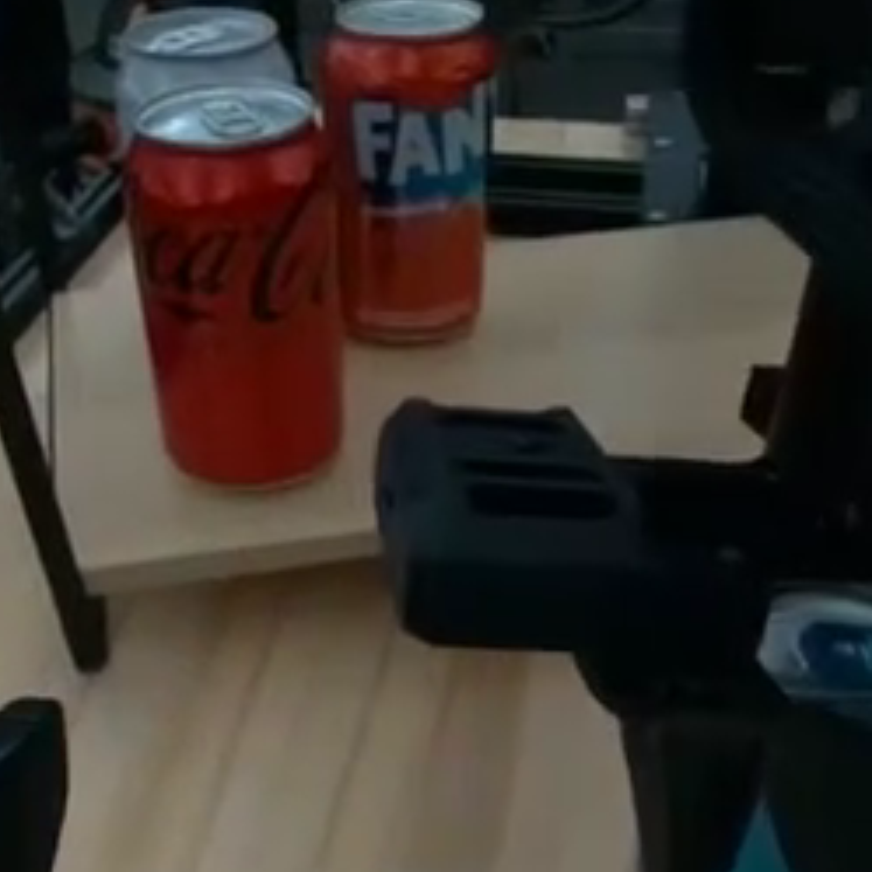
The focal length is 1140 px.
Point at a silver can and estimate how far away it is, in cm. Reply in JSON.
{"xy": [190, 47], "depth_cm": 38.7}
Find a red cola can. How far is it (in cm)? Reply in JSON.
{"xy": [229, 152], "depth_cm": 31.9}
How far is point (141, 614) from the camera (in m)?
0.42
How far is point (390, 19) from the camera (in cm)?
40.1
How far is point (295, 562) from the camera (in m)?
0.38
